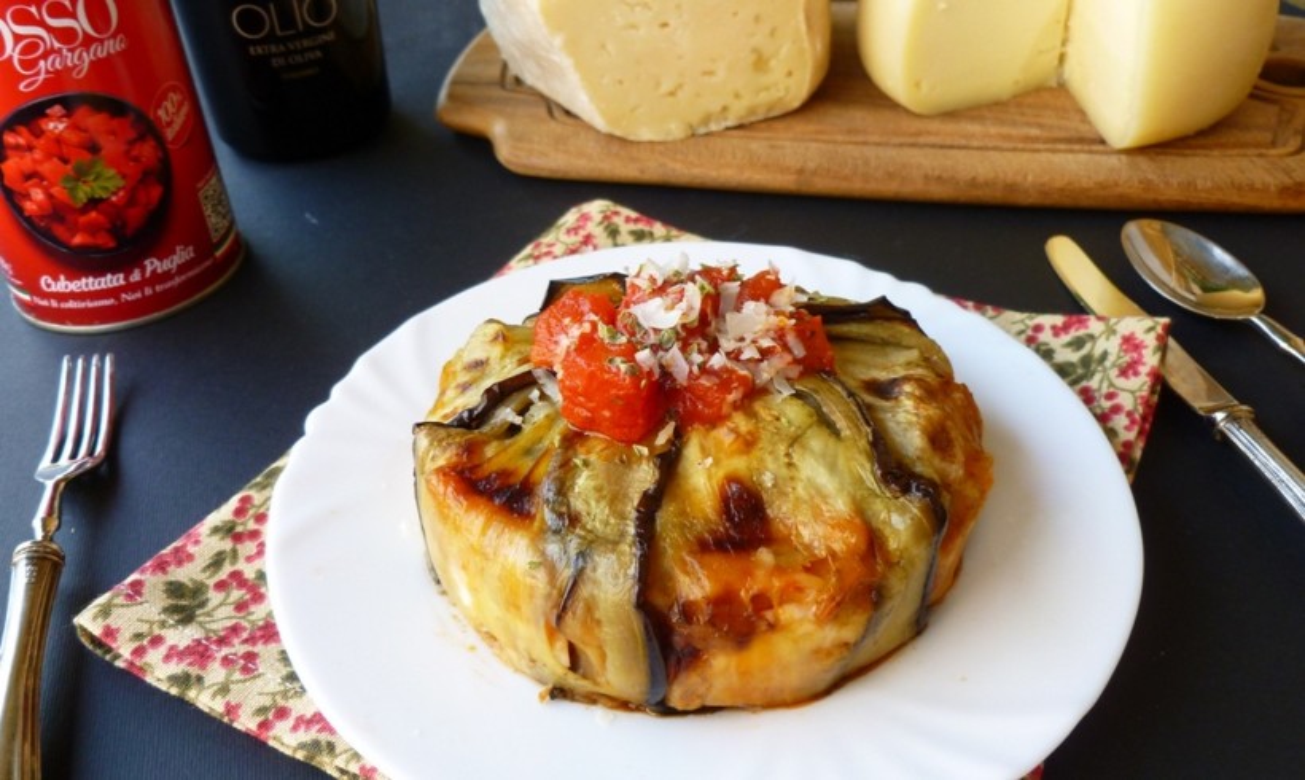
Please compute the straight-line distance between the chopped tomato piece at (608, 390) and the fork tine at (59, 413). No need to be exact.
20 centimetres
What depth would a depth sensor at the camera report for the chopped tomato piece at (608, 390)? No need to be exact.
40 centimetres
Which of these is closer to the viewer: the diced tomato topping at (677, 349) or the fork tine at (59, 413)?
the diced tomato topping
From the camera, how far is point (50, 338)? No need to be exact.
56 centimetres
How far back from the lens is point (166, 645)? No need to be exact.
42 centimetres
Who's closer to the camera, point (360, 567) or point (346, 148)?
point (360, 567)
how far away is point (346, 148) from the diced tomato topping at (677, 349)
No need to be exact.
30 centimetres
